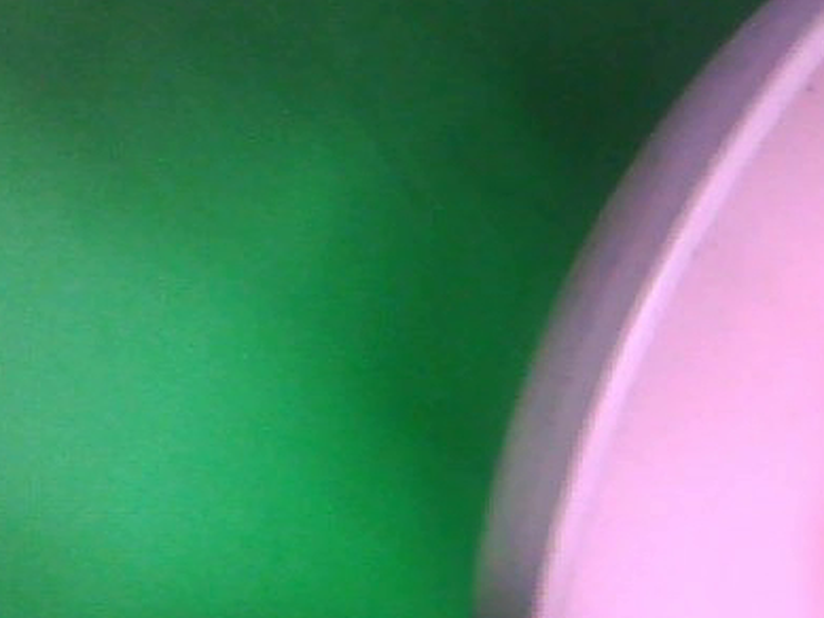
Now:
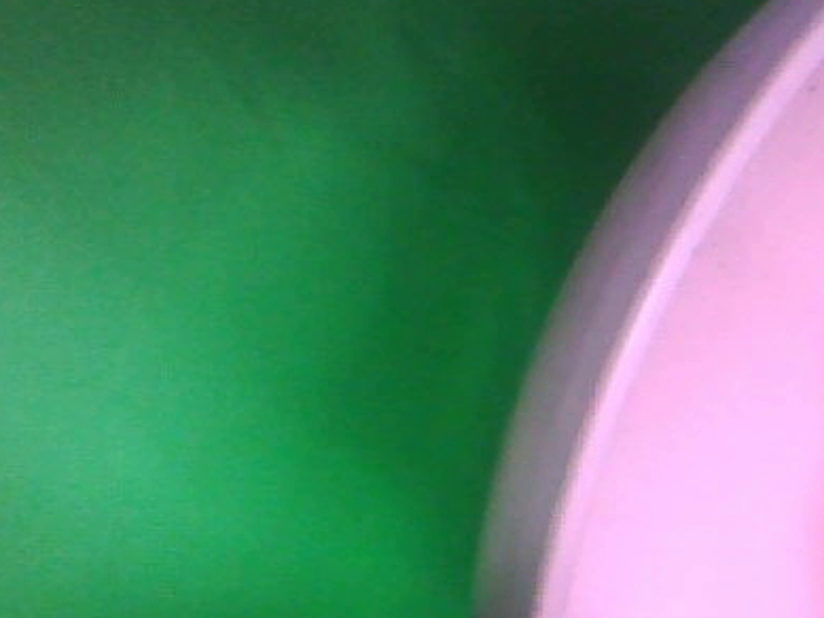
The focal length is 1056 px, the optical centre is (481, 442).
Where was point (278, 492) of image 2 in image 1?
[416, 511]
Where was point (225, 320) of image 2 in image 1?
[368, 354]
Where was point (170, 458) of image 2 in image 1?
[322, 482]
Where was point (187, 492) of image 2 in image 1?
[337, 513]
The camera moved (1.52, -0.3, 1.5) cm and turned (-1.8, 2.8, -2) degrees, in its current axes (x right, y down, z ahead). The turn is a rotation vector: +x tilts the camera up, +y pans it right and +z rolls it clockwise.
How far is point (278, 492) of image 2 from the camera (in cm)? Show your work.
In image 1: (416, 511)
Lens distortion: small
With the camera's turn undone = (416, 511) rotated by (1.8, -2.8, 2) degrees = (362, 475)
Shift in x = 362 - 278 = 84 px
Pixels from centre = 362 - 481 = -119 px
Depth = (focal length * move right - pixels from centre * move ahead) / shift = (1056 * 1.52 - (-119) * 1.5) / 84 = (1605.12 - (-178.5)) / 84 = 1783.62 / 84 = 21.2 cm
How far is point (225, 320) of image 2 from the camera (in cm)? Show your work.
In image 1: (368, 354)
Lens distortion: small
With the camera's turn undone = (368, 354) rotated by (1.8, -2.8, 2) degrees = (319, 315)
Shift in x = 319 - 225 = 94 px
Pixels from centre = 319 - 481 = -162 px
Depth = (focal length * move right - pixels from centre * move ahead) / shift = (1056 * 1.52 - (-162) * 1.5) / 94 = (1605.12 - (-243)) / 94 = 1848.12 / 94 = 19.7 cm
